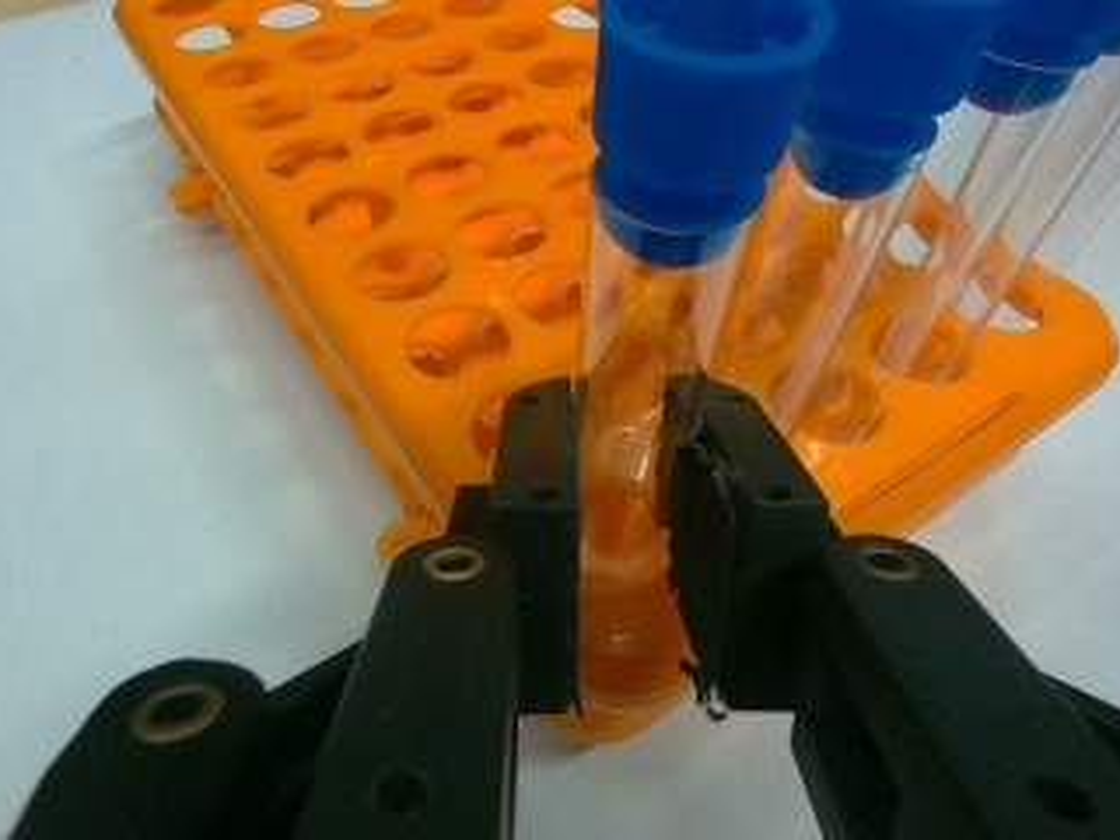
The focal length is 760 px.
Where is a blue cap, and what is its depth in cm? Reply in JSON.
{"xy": [705, 61], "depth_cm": 4.7}
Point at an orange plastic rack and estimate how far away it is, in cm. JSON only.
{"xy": [376, 120], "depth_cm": 17.9}
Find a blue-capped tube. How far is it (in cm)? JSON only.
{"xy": [901, 57], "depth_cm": 5.2}
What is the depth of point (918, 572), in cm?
7.1
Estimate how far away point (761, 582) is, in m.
0.08
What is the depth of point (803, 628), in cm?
7.9
